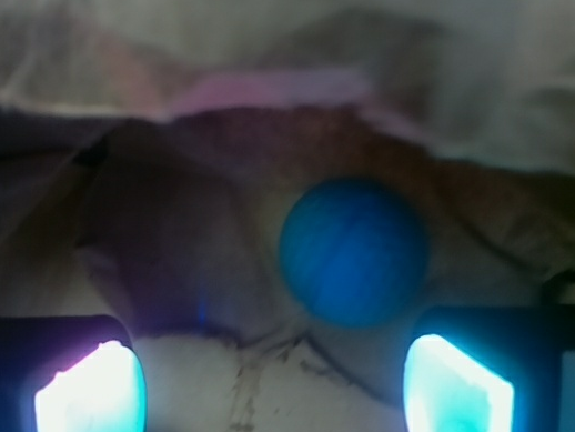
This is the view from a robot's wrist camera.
depth at the surface at (383, 370) - 0.11m
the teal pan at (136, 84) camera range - not in the image
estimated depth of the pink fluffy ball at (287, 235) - no pink fluffy ball in this image
the surface at (127, 153) z-depth - 0.11m
